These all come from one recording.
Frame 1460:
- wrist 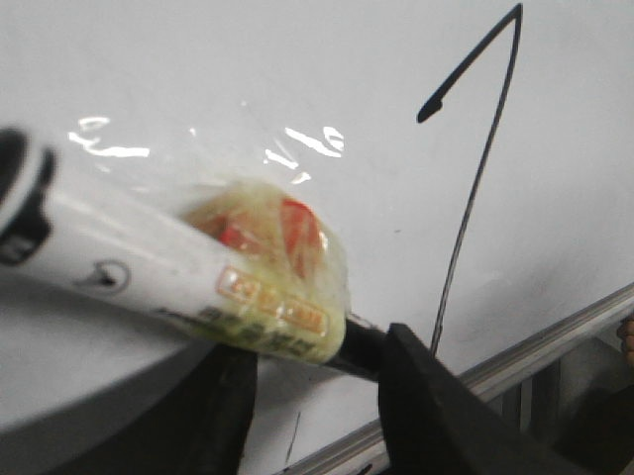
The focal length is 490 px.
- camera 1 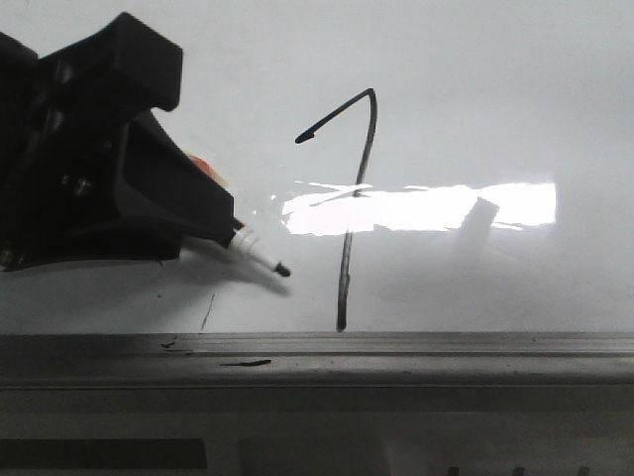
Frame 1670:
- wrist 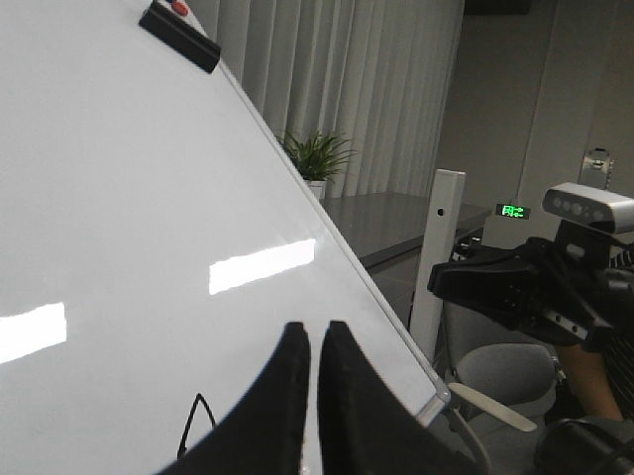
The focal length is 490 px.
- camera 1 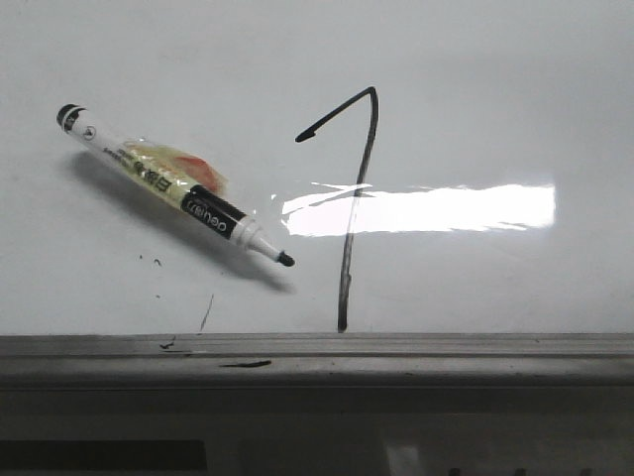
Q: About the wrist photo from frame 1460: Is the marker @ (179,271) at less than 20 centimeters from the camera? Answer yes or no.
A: yes
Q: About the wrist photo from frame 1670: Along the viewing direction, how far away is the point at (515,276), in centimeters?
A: about 36.9 centimeters
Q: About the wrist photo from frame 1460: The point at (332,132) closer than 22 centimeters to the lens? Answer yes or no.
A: yes
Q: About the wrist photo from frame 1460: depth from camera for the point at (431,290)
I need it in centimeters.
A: about 17.5 centimeters
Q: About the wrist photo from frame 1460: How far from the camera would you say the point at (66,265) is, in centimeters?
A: about 6.1 centimeters
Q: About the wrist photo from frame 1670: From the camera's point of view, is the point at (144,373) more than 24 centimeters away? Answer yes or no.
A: yes
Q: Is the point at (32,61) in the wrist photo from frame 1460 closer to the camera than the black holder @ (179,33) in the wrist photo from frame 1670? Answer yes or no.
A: yes
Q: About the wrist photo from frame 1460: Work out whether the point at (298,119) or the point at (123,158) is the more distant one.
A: the point at (298,119)
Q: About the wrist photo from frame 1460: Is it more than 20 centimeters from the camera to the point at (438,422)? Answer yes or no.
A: no
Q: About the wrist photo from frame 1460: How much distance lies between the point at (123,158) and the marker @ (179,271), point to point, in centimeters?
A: about 4.3 centimeters
